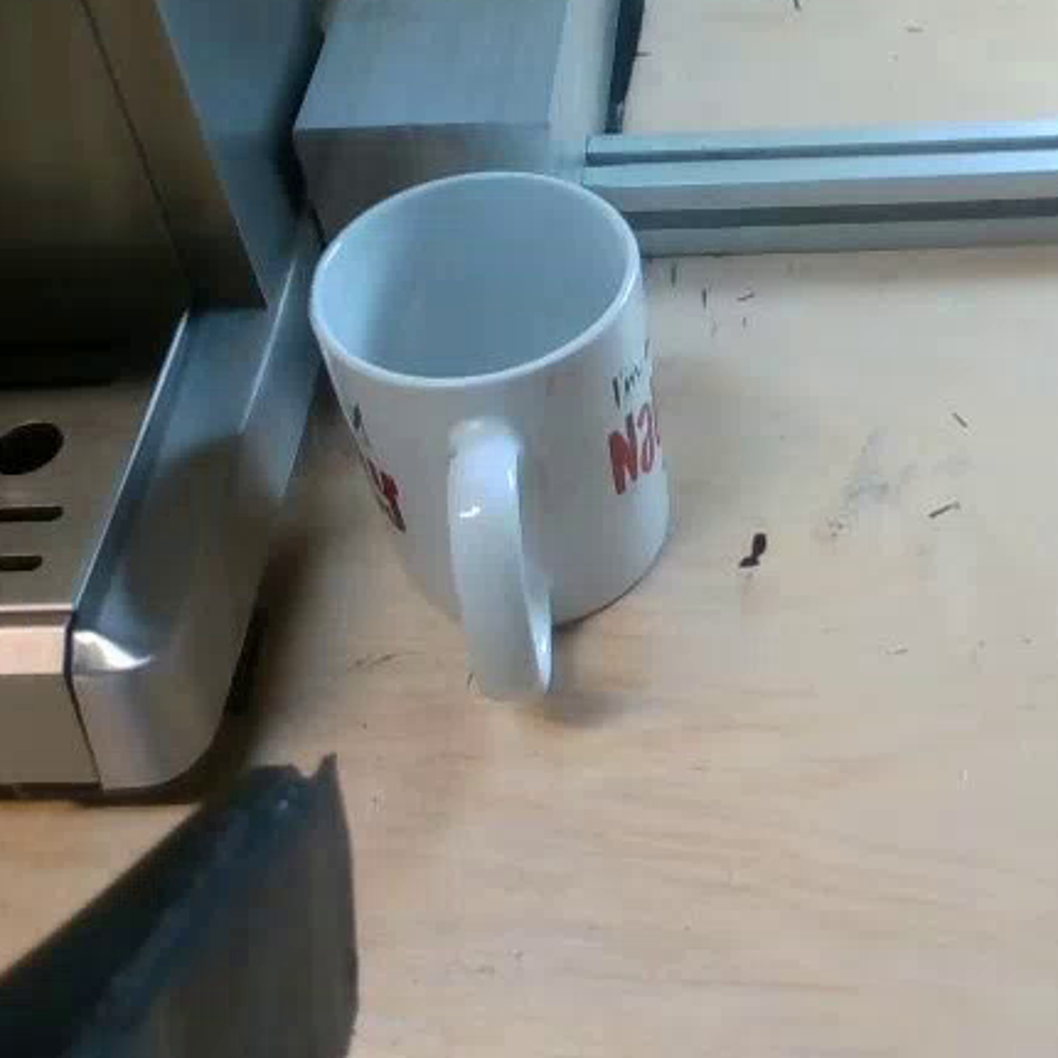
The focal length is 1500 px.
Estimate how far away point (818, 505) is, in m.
0.436
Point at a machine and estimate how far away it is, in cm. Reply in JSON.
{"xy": [143, 599], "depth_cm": 36.2}
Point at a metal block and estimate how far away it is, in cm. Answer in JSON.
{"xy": [441, 33], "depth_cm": 47.0}
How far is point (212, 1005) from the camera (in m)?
0.086
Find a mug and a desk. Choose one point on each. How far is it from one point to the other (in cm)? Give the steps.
Mug: at (579, 463), depth: about 37.2 cm
Desk: at (960, 621), depth: about 40.5 cm
Difference across the image: about 10.9 cm
Depth difference = 40.5 - 37.2 = 3.3 cm
Total distance = sqrt(difference across the image^2 + depth difference^2) = sqrt(10.9^2 + 3.3^2) = 11.4 cm
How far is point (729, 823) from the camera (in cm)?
36.9
